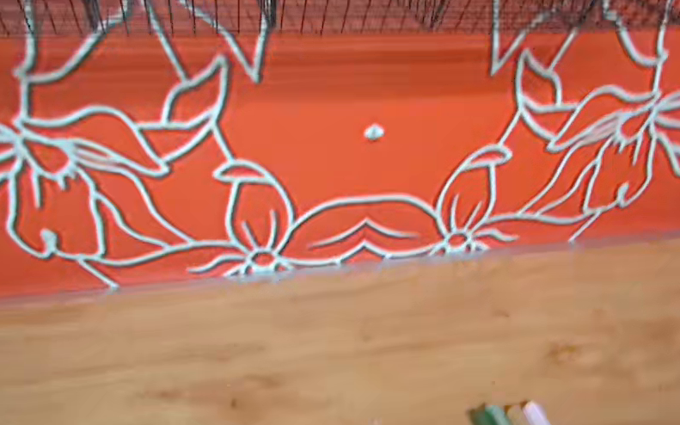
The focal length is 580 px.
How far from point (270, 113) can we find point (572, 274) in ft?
1.224

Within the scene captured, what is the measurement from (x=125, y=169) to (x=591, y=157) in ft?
1.669

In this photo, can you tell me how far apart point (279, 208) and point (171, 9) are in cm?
20.5

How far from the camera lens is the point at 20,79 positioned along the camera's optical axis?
0.504 meters

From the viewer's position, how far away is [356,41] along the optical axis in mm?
558

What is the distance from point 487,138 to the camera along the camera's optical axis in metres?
0.641

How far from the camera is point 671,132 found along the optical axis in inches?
27.32

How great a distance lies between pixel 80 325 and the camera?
21.39 inches

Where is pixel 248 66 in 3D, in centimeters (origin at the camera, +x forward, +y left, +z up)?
(54.5, 8.2, 11.7)

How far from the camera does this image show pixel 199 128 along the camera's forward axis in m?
0.561

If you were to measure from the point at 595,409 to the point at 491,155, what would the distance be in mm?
276

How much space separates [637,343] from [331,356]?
1.014 feet

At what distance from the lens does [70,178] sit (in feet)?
1.814

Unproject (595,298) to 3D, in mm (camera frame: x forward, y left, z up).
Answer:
(623, -278, -90)

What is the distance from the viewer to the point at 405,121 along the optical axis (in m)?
0.608

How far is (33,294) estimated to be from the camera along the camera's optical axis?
0.593 metres

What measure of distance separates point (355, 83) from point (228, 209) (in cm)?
17.4

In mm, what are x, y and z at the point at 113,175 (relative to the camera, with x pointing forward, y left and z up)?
(562, 214, 28)
